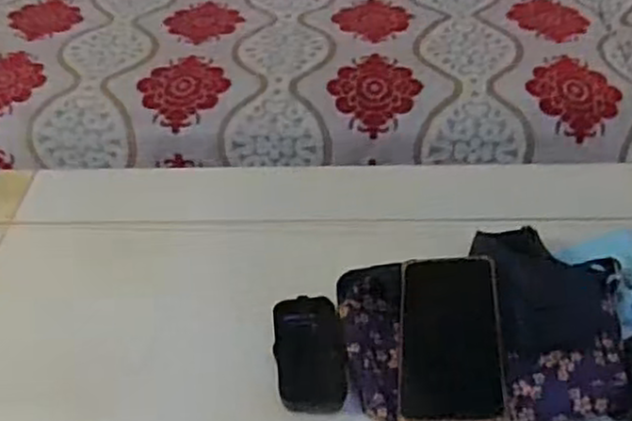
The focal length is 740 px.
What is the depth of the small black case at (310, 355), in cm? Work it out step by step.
Edges: (301, 296), (317, 414)
Physical span ≈ 9.3 cm
Apparent span = √((317 − 301)² + (414 − 296)²) = 119 px
Distance = focal length × physical span / apparent span = 740 × 9.3 / 119 = 57.8 cm
